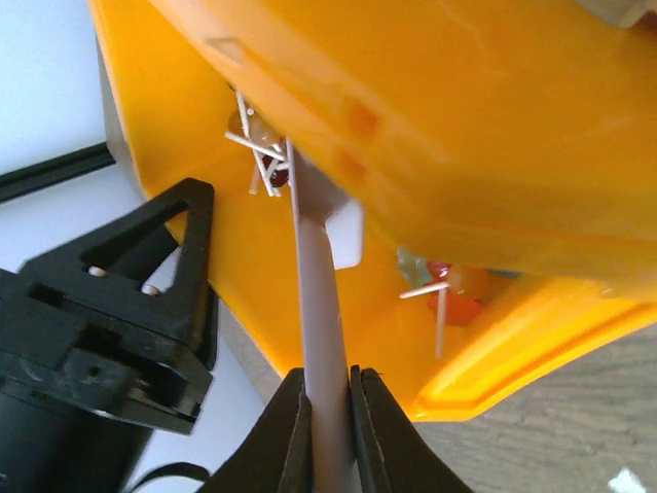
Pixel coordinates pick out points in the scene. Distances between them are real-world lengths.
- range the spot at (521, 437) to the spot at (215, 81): 21.8 cm
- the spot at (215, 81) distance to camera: 17.7 cm
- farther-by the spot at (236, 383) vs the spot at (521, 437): 44.2 cm
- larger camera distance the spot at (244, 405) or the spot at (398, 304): the spot at (244, 405)
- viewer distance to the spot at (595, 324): 9.5 cm
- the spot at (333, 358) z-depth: 8.3 cm
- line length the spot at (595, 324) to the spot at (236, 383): 60.8 cm
